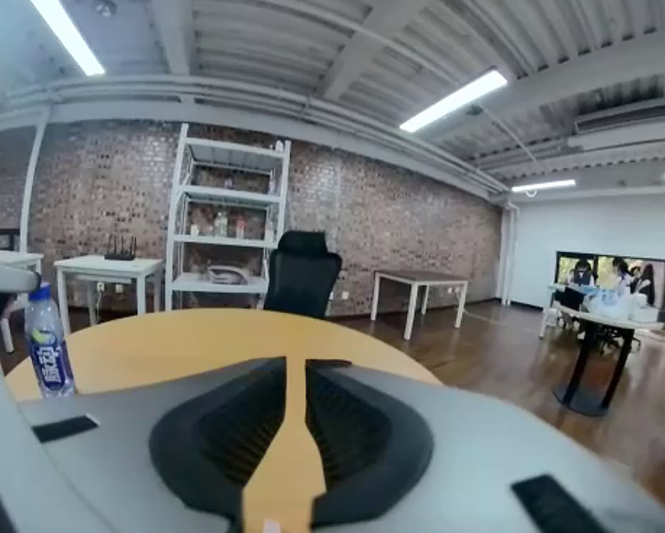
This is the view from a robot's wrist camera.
How far does the spot at pixel (177, 129) lie from the point of view of this shot? Use a full sentence.

The distance from the camera to the spot at pixel (177, 129) comes out to 1.82 m.

does the spot at pixel (316, 84) exceed 0.9 m in distance from the camera
True or false?

True.

What distance is the spot at pixel (352, 212) from the camera at? Use a full sentence.

From where the picture was taken, the spot at pixel (352, 212) is about 2.87 m away.

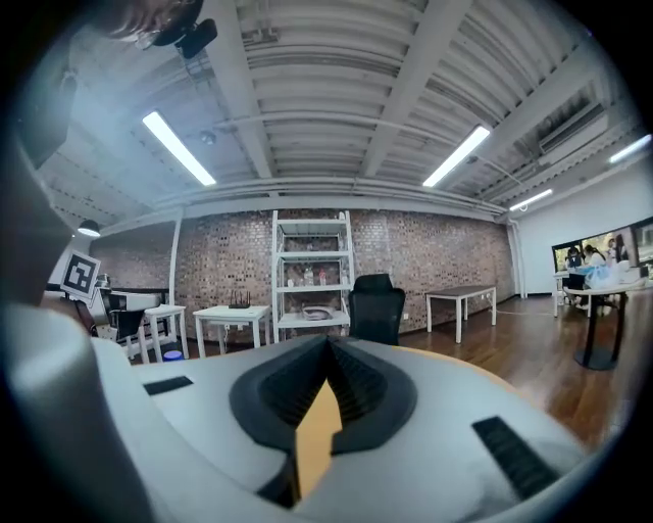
How far does the spot at pixel (216, 263) lie from the point of view of this shot? Use a full sentence.

The distance from the camera to the spot at pixel (216, 263) comes out to 2.33 m.

does the spot at pixel (464, 230) exceed 1.7 m in distance from the camera
True or false?

True.

What distance is the spot at pixel (343, 246) from the camera at? Use a full sentence.

From where the picture was taken, the spot at pixel (343, 246) is about 2.16 m away.

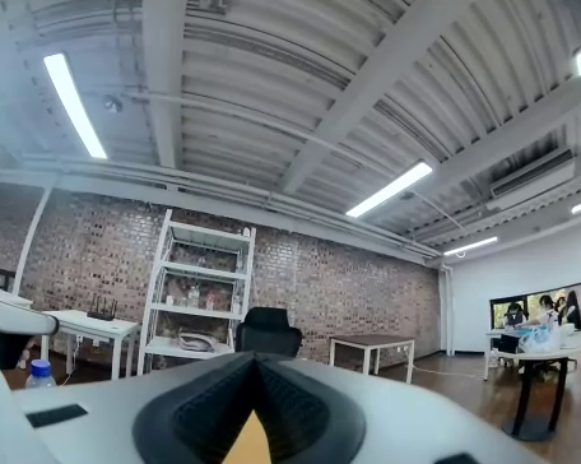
How far does the spot at pixel (107, 203) lie from the point of view of this shot? Use a full sentence.

The distance from the camera to the spot at pixel (107, 203) comes out to 1.97 m.

does the spot at pixel (173, 256) exceed 0.91 m in distance from the camera
True or false?

True.

What distance is the spot at pixel (195, 145) from the camera at? Use a full sentence.

From where the picture was taken, the spot at pixel (195, 145) is about 2.14 m away.

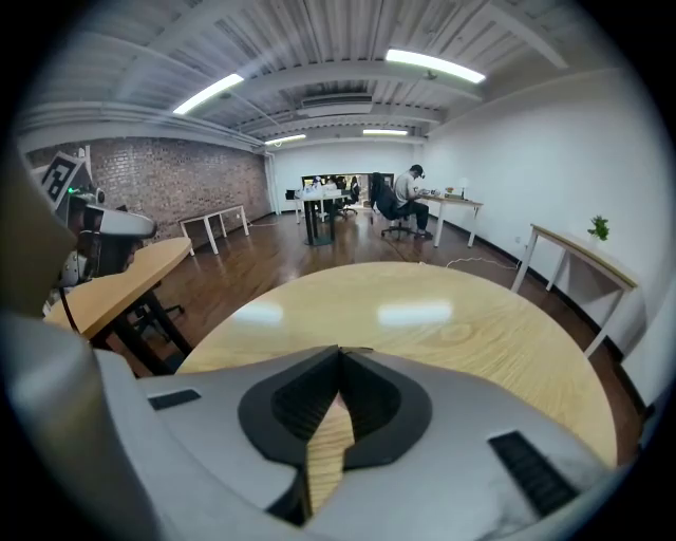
How far does the spot at pixel (440, 155) lie from the point of view of this shot? Use a full sentence.

The distance from the camera to the spot at pixel (440, 155) comes out to 3.13 m.

does the spot at pixel (474, 226) exceed 1 m in distance from the camera
True or false?

True.

What distance is the spot at pixel (423, 190) from the camera at? Use a full sentence.

From where the picture was taken, the spot at pixel (423, 190) is about 2.46 m away.

